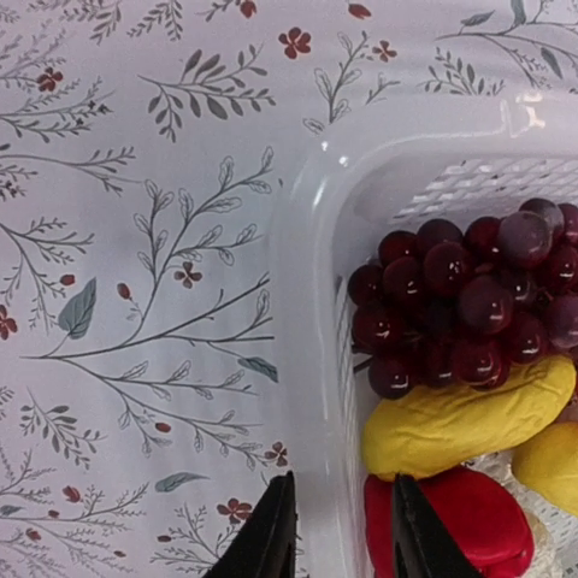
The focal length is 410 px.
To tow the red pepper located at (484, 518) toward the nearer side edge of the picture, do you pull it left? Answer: no
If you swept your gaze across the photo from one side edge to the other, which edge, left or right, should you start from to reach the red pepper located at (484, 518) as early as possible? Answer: right
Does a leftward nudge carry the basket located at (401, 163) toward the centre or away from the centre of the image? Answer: toward the centre
